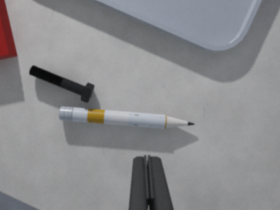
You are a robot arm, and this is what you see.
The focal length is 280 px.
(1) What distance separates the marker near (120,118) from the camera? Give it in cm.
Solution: 25.0
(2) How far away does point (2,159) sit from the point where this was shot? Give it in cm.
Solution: 26.3
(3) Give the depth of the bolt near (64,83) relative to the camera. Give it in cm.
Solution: 24.6
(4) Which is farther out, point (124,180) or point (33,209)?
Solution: point (33,209)
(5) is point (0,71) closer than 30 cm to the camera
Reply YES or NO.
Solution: YES
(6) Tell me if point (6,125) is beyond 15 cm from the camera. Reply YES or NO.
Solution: YES
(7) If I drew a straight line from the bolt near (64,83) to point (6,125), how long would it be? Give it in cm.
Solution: 7.4
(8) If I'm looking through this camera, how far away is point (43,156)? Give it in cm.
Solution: 26.4
